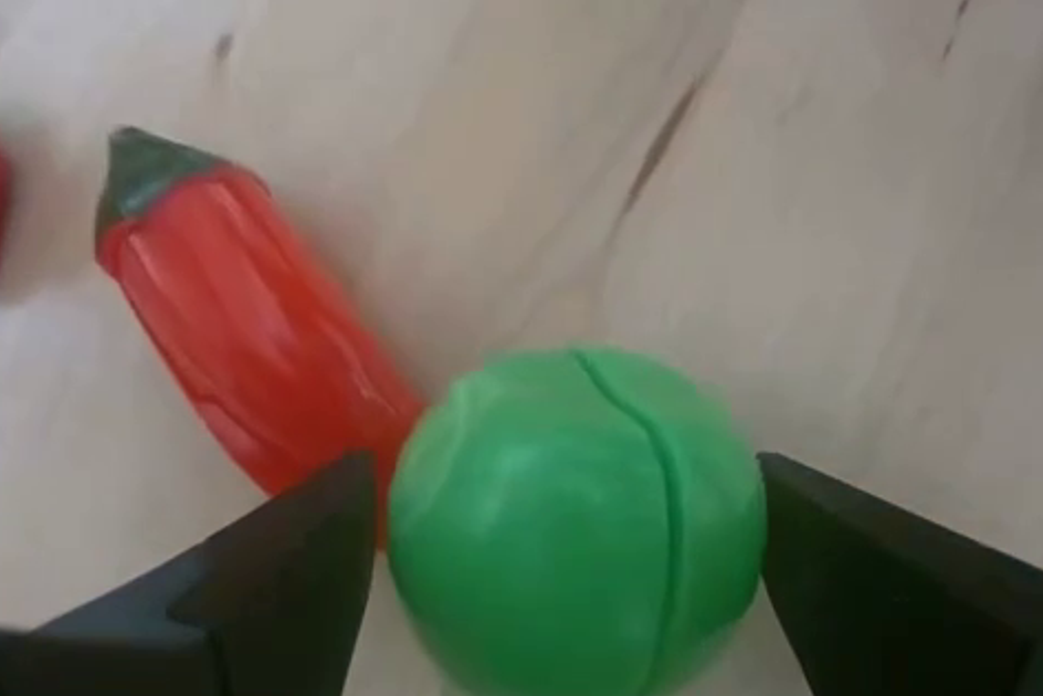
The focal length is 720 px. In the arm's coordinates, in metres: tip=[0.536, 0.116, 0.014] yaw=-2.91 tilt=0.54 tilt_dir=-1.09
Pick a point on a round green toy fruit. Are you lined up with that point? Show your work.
Round green toy fruit: at (580, 489)
Spot straight below the gripper: (551, 499)
Offset right in the picture ≈ 0.004 m
Offset up in the picture ≈ 0.001 m
Picture right, in the arm's axes = (cos(yaw), sin(yaw)) = (cos(-2.91), sin(-2.91)) = (-0.973, -0.230)
Picture up, in the arm's axes = (-sin(yaw), cos(yaw)) = (0.230, -0.973)
Move = offset right × picture right + offset up × picture up = 0.004 × (-0.973, -0.230) + 0.001 × (0.230, -0.973) = (-0.004, -0.002) m
Target = tip + move = (0.536, 0.116) + (-0.004, -0.002) = (0.532, 0.114) m
Length of the move = √((-0.004)² + (-0.002)²) = 0.004 m
Lined up (within 0.02 m)? 0.004 < 0.02, so yes
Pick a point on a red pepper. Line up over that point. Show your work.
Red pepper: at (299, 392)
Spot straight below the gripper: (551, 499)
Offset right in the picture ≈ -0.039 m
Offset up in the picture ≈ 0.016 m
Picture right, in the arm's axes = (cos(yaw), sin(yaw)) = (cos(-2.91), sin(-2.91)) = (-0.973, -0.230)
Picture up, in the arm's axes = (-sin(yaw), cos(yaw)) = (0.230, -0.973)
Move = offset right × picture right + offset up × picture up = -0.039 × (-0.973, -0.230) + 0.016 × (0.230, -0.973) = (0.042, -0.007) m
Target = tip + move = (0.536, 0.116) + (0.042, -0.007) = (0.578, 0.109) m
Length of the move = √(0.042² + (-0.007)²) = 0.043 m
Already lined up (within 0.02 m)? 0.043 ≥ 0.02, so no
